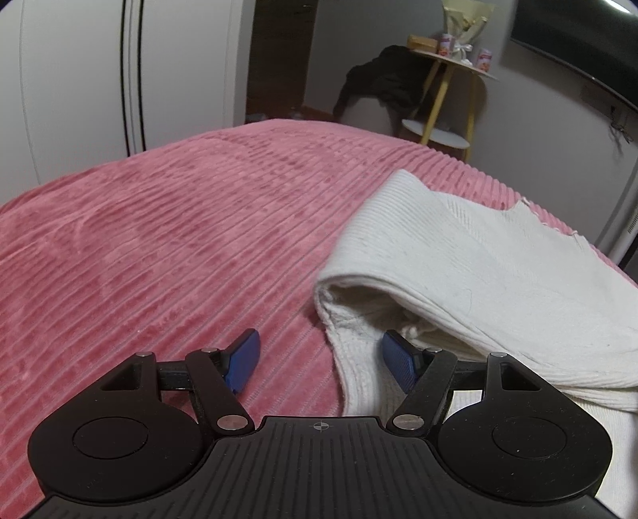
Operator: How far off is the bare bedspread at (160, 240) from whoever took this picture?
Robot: 0.204 metres.
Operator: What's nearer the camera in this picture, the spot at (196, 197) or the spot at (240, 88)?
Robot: I'd say the spot at (196, 197).
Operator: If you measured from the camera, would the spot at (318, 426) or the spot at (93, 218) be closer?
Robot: The spot at (318, 426) is the nearer one.
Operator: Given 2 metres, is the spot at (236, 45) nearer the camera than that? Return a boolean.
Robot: true
